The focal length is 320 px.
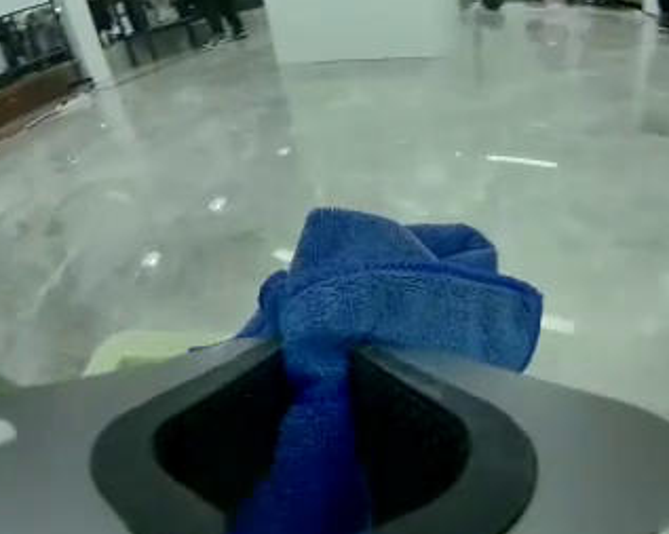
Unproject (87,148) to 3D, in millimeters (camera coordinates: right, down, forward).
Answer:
(-730, -308, 743)

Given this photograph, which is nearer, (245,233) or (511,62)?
(245,233)

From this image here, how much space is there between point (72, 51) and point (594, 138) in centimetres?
371.1

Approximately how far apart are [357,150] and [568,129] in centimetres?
37.1

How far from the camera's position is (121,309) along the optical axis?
0.315m

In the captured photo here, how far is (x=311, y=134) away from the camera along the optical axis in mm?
567

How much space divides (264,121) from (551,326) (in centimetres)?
65.0

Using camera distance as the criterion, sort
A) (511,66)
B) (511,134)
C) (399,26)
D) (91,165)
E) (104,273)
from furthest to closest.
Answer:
1. (399,26)
2. (511,66)
3. (91,165)
4. (511,134)
5. (104,273)

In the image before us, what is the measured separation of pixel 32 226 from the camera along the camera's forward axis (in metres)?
0.468

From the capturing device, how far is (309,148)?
0.522 m

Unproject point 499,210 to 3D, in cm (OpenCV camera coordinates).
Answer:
(18.9, -5.8, 34.1)

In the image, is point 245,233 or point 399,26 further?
point 399,26

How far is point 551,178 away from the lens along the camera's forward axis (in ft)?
1.192

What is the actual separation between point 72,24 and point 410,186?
3396mm

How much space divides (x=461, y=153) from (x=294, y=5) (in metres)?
0.991

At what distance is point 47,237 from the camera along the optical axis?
434 mm

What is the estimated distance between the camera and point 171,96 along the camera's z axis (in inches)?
40.90

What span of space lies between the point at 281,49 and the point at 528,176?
3.744 feet

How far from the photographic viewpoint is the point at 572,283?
0.259m

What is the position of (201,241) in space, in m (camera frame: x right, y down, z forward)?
(-0.165, -0.027, 0.381)

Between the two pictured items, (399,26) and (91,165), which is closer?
(91,165)

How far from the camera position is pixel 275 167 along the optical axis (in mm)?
486

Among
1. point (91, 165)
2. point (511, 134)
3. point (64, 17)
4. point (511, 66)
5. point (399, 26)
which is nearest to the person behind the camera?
point (511, 134)
